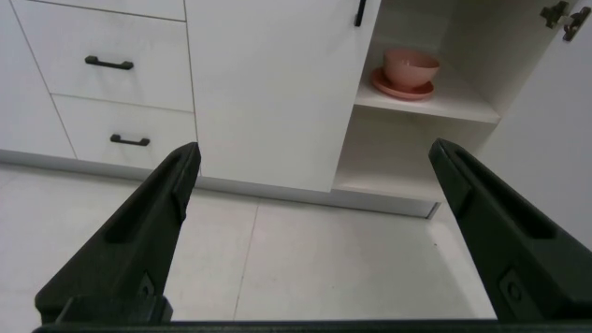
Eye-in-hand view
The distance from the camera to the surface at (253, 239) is 870 mm.
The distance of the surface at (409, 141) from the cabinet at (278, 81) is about 597 mm.
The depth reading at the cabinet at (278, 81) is 704 mm.
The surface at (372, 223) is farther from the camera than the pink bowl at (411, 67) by 221 mm.
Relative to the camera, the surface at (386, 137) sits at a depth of 1090 mm.
